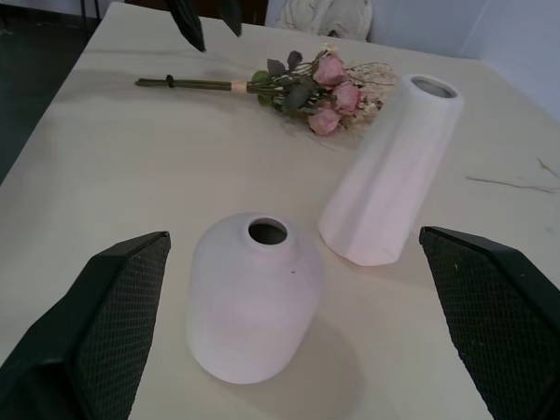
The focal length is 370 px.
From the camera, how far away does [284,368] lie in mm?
230

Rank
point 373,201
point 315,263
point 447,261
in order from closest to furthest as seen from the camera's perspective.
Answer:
point 447,261 < point 315,263 < point 373,201

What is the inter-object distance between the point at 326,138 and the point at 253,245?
297mm

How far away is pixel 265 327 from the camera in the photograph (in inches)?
6.91

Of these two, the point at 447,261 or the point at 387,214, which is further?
the point at 387,214

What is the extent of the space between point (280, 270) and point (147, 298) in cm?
9.4

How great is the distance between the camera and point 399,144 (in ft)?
0.80

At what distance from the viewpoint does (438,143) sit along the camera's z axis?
243 millimetres

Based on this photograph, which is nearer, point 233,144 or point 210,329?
point 210,329

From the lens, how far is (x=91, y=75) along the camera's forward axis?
0.44m

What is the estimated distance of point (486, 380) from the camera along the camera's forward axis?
7.5 centimetres

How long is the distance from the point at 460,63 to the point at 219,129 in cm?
64.1

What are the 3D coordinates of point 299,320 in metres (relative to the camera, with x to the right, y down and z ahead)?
(0.009, 0.054, 0.181)

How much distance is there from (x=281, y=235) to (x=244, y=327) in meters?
0.05

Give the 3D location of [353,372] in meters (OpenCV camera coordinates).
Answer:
(0.047, 0.104, 0.238)

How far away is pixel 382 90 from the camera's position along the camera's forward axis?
0.46 metres

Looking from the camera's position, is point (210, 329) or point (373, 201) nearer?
point (210, 329)

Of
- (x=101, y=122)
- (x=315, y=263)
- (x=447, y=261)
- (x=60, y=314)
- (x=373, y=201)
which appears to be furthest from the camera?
(x=101, y=122)

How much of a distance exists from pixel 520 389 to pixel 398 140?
198mm

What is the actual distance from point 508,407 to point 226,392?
17.6 cm

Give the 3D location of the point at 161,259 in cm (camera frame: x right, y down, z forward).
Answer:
(-3.1, 1.3, 9.6)

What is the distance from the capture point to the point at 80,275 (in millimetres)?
70

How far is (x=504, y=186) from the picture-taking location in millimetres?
453
